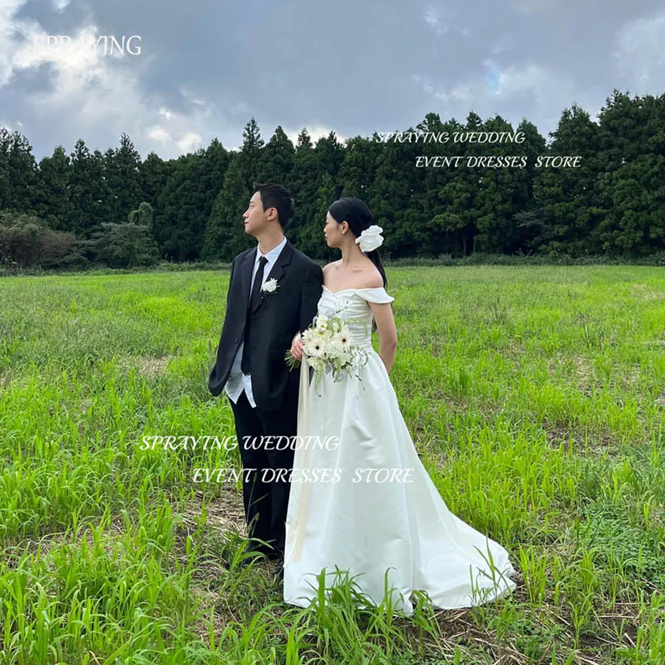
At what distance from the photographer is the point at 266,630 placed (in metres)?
2.24

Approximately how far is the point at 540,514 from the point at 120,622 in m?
2.29

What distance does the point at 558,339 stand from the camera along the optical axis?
307 inches

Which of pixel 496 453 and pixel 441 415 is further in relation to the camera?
pixel 441 415

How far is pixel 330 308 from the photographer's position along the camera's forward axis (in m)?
2.58

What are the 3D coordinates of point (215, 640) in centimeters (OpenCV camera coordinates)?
(-47, 122, 216)

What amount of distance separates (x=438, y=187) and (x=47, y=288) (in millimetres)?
29056

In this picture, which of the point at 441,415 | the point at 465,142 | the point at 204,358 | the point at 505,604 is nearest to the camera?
the point at 505,604

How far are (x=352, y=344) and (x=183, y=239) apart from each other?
143ft

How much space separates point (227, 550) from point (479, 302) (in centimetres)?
1024

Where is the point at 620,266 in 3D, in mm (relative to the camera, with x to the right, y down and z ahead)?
(15174, -3483, 28578)

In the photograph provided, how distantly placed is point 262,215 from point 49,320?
7756 millimetres

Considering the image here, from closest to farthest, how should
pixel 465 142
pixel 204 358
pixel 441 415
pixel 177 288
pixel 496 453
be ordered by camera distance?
pixel 496 453, pixel 441 415, pixel 204 358, pixel 177 288, pixel 465 142

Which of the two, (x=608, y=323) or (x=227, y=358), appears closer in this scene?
(x=227, y=358)

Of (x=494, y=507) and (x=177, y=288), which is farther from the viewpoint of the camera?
(x=177, y=288)

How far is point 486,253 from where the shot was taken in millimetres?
36562

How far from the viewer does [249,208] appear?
2.80 metres

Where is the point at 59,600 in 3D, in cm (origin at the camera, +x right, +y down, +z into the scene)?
(-111, 109, 220)

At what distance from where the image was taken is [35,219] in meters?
34.6

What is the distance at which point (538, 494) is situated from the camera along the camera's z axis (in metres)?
3.25

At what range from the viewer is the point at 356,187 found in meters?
40.0

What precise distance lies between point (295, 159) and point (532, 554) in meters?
41.9

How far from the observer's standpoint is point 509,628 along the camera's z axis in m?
2.20
